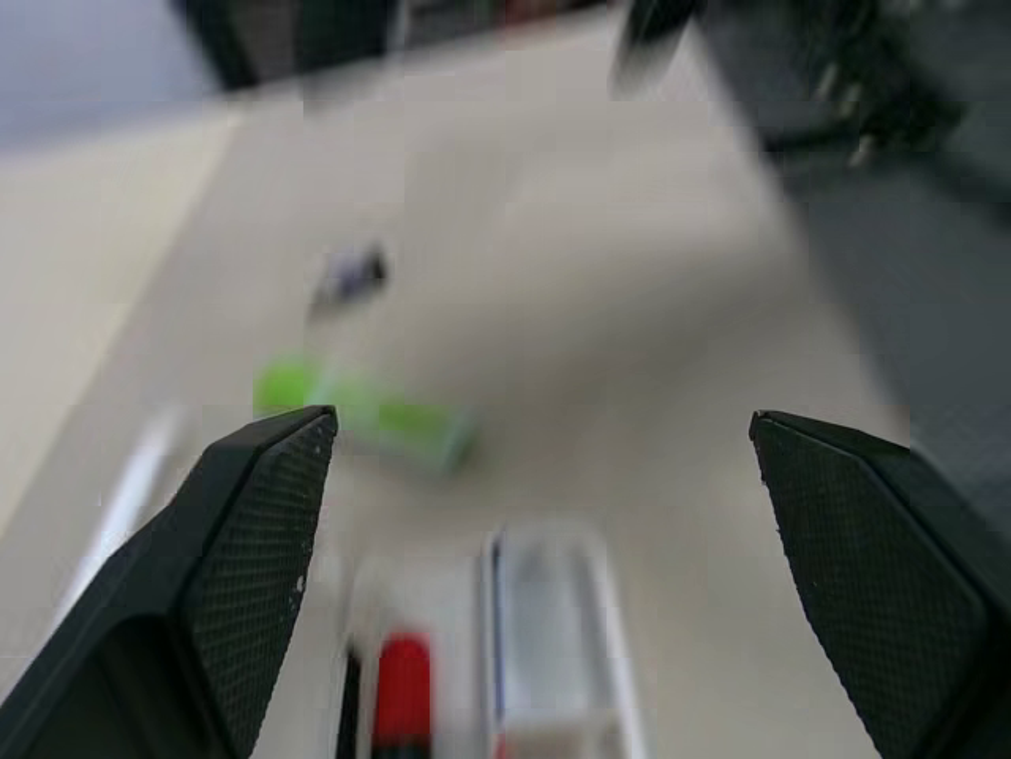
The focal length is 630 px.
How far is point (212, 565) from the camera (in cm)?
6.1
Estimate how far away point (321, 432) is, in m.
0.096
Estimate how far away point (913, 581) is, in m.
0.063
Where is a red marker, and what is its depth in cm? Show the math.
Pixel: (402, 723)
Endpoints: (376, 695), (430, 695)
Apparent size = 430 - 376 = 54 px
True size: about 1.8 cm
Distance = focal length * true size / apparent size = 630 * 1.8 / 54 = 21.0 cm
